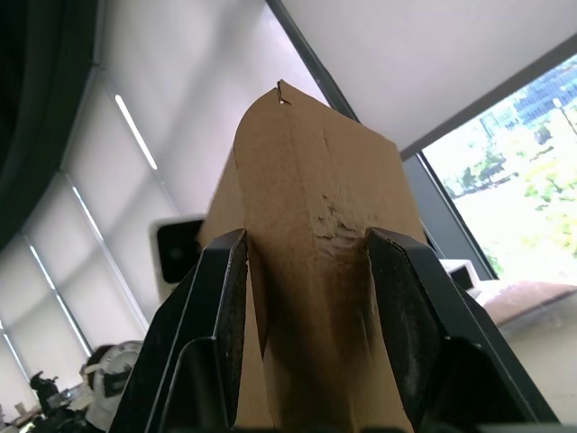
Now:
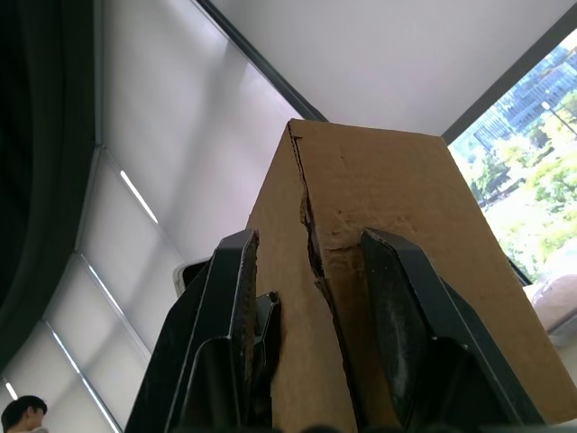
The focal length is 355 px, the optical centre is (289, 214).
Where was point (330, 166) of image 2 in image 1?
moved
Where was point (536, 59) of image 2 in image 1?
[561, 59]
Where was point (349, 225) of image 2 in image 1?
moved
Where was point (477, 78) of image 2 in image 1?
[497, 67]
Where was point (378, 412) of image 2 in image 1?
on the gripper
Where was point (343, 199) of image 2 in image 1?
moved
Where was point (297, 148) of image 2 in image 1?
moved
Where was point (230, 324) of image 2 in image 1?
on the gripper
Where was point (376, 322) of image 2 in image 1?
on the gripper
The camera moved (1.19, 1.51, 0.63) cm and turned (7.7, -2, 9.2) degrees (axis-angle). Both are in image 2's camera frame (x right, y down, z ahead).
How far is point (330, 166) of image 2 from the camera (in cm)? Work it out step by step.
Match in image 1: it moved, so can't triangulate
Depth by eye ≈ 11.5 cm
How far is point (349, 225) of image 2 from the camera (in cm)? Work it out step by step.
Match in image 1: it moved, so can't triangulate
Depth by eye ≈ 10.5 cm
